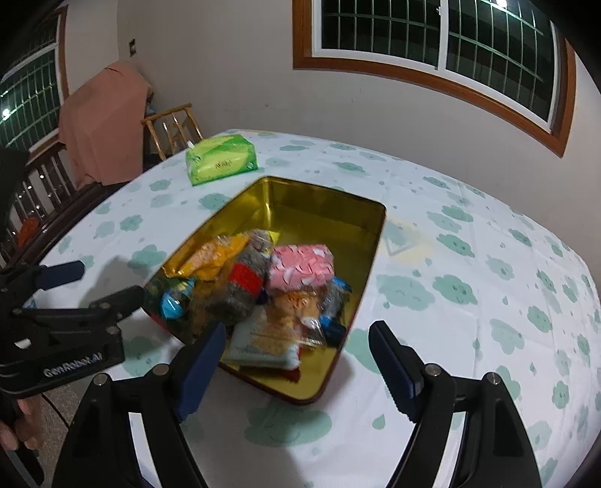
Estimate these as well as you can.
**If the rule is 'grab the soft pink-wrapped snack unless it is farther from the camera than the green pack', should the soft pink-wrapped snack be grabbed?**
Yes.

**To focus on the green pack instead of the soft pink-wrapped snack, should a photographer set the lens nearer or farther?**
Farther.

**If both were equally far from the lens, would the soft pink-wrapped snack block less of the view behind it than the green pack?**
Yes.

